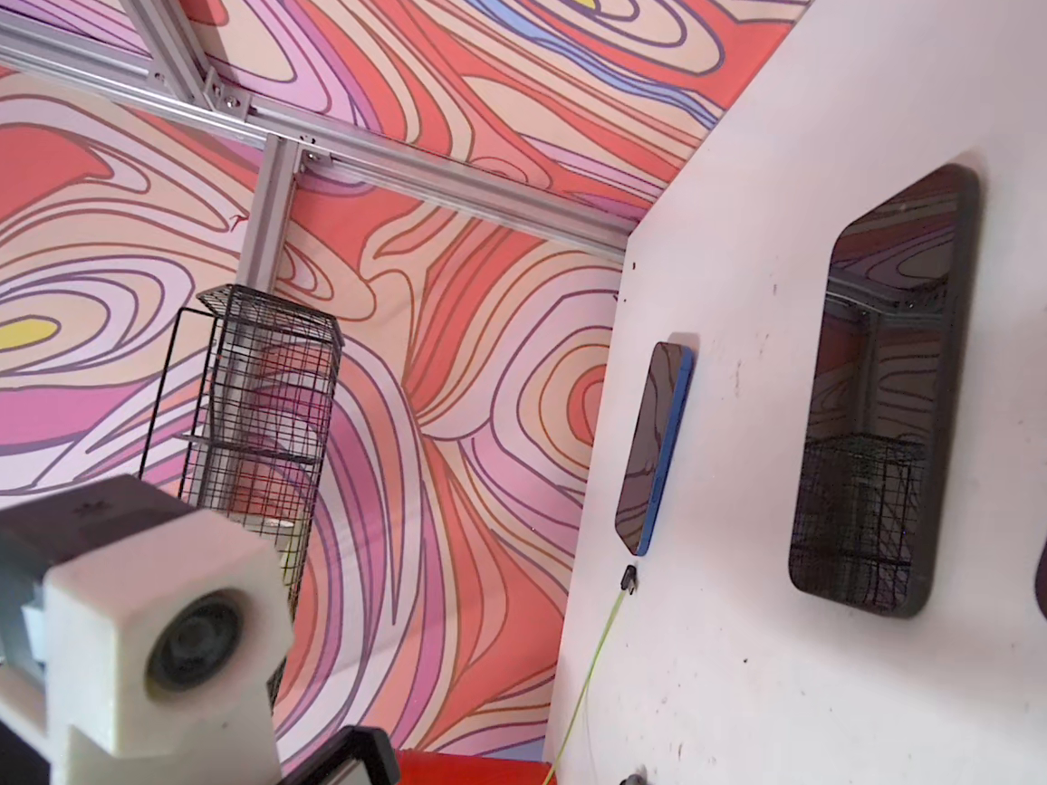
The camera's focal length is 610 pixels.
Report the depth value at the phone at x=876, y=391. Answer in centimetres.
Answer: ~23.5 centimetres
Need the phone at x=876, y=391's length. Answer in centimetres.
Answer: ~15.3 centimetres
